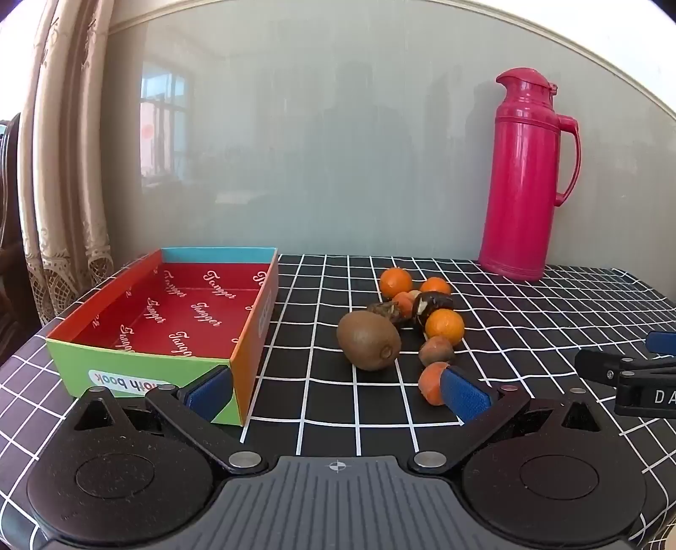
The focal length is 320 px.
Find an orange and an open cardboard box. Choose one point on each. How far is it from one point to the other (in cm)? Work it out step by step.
Orange: pixel (430, 383), depth ≈ 22.2 cm
Open cardboard box: pixel (168, 321), depth ≈ 31.8 cm
Difference in the image plane ≈ 26.1 cm
Depth difference = 31.8 - 22.2 = 9.6 cm
Distance = √(difference in the image plane² + depth difference²) = √(26.1² + 9.6²) = 27.8 cm
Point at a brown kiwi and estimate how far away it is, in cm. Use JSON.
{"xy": [369, 340], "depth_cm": 24.8}
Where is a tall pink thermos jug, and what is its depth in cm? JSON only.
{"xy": [526, 178], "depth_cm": 44.0}
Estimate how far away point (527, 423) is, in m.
0.075
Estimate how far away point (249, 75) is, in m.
0.471
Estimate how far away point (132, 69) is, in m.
0.439
